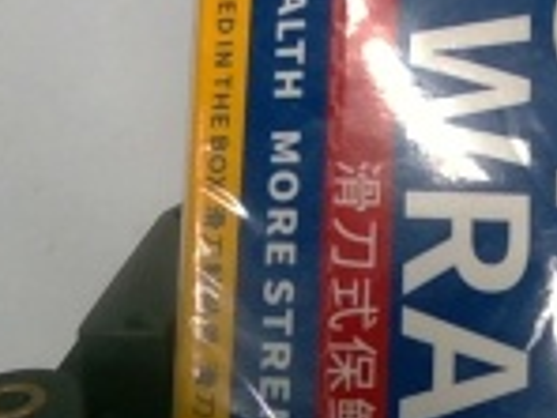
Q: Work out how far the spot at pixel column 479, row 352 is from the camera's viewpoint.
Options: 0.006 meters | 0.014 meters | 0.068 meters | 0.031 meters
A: 0.068 meters
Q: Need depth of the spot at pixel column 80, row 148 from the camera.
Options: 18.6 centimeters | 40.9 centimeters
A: 18.6 centimeters
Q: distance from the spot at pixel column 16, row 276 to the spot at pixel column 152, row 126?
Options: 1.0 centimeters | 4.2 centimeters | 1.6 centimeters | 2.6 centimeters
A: 4.2 centimeters
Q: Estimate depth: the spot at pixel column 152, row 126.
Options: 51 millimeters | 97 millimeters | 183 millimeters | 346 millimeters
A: 183 millimeters
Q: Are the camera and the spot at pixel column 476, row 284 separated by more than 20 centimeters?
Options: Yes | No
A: No
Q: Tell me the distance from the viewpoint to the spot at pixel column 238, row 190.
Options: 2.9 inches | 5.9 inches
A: 2.9 inches
